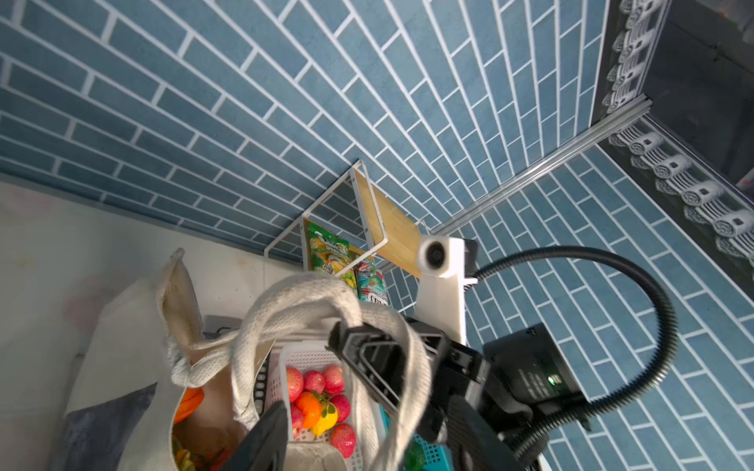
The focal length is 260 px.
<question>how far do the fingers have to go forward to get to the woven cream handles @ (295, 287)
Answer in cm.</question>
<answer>6.4</answer>
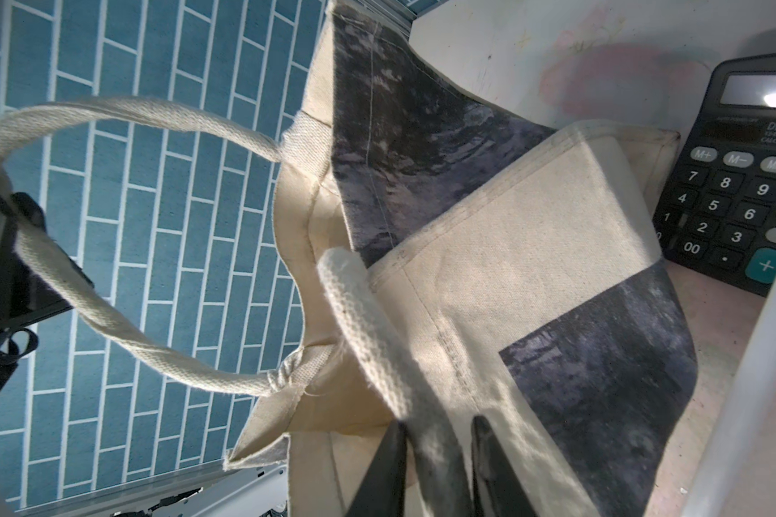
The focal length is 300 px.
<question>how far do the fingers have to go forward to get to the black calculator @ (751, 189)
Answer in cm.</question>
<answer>15.9</answer>
